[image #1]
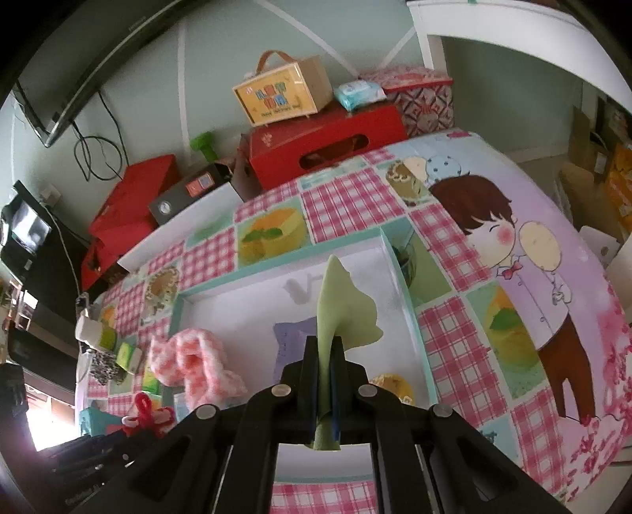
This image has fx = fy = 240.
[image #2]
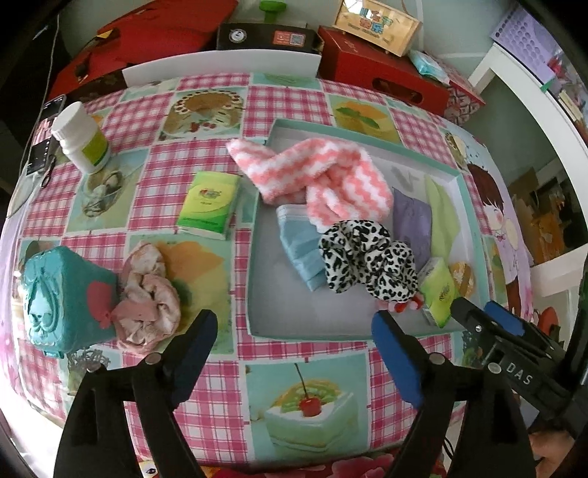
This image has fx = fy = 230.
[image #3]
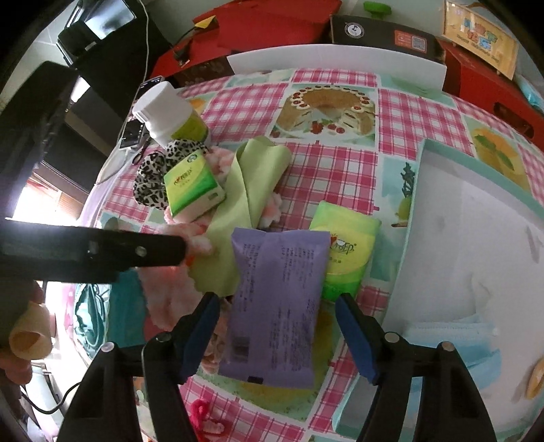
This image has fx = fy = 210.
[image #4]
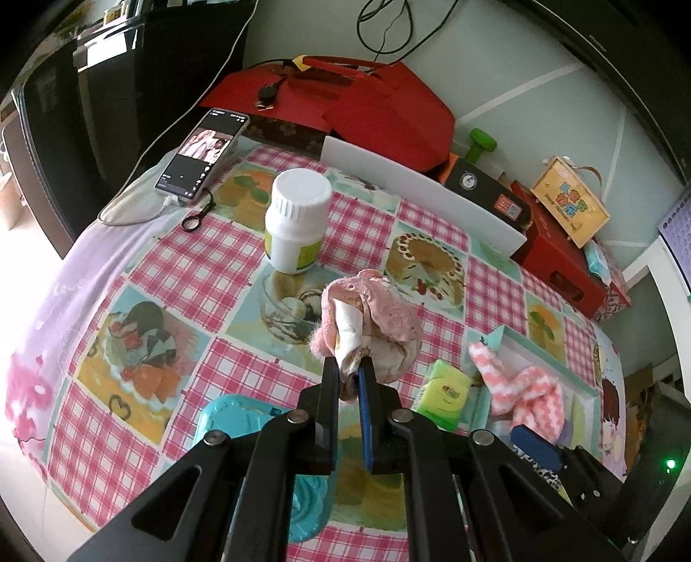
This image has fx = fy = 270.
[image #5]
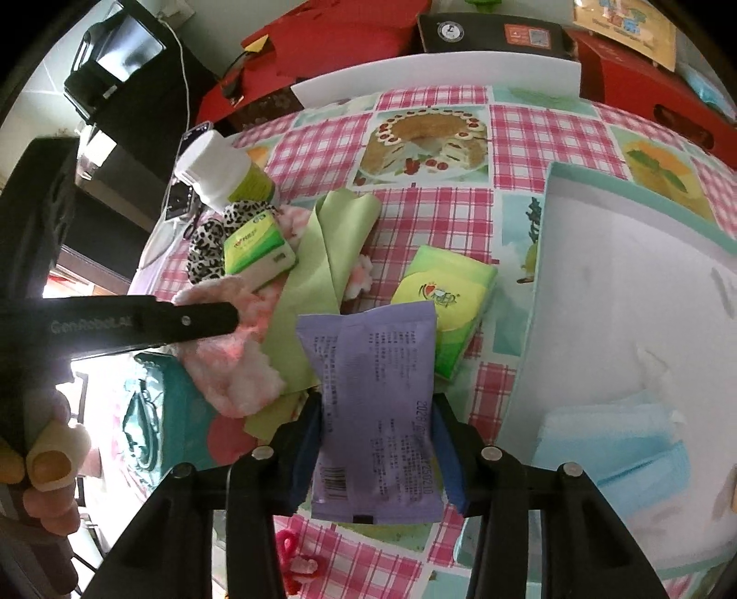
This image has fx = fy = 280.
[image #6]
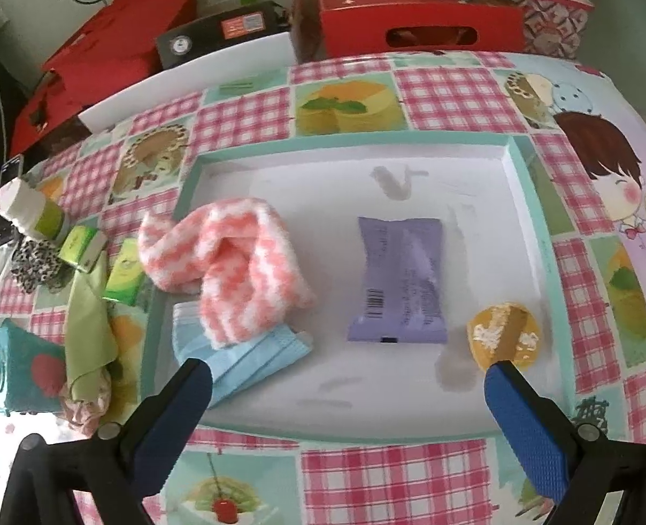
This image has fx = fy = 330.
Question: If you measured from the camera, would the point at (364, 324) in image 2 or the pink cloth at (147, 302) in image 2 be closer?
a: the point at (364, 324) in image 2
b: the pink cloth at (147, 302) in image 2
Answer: b

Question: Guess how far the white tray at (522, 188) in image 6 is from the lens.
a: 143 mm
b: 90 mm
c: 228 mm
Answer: c

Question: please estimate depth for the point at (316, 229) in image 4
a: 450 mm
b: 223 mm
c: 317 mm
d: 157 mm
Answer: b

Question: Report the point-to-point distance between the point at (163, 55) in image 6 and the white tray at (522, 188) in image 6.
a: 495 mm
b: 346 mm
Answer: a

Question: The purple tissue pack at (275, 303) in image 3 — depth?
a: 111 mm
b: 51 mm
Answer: a

